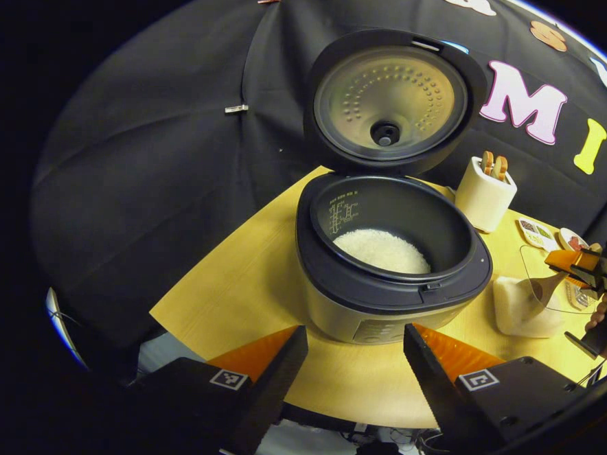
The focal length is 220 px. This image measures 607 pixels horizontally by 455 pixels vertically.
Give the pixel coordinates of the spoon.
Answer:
(544, 287)

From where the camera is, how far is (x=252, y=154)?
88.0 centimetres

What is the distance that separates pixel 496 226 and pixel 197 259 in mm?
1043

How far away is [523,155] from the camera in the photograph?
435mm

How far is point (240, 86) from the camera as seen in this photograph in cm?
69.7

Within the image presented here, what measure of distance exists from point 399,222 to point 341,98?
0.788 feet

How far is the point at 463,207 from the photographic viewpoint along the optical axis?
44.5 centimetres

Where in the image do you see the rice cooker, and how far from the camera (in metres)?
(390, 258), 0.305 metres

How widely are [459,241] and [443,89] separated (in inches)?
9.08

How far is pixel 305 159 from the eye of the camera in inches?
34.64

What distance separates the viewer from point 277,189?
983mm

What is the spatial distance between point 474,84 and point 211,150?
32.36 inches

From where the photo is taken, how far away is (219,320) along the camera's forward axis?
0.946 feet

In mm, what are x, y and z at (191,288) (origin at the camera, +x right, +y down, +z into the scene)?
(-201, 116, 335)

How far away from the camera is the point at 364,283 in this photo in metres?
0.18

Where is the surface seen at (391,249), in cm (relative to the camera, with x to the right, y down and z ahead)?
(13.7, 4.0, 32.5)

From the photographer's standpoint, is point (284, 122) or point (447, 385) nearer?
point (447, 385)

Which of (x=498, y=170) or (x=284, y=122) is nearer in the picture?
(x=498, y=170)
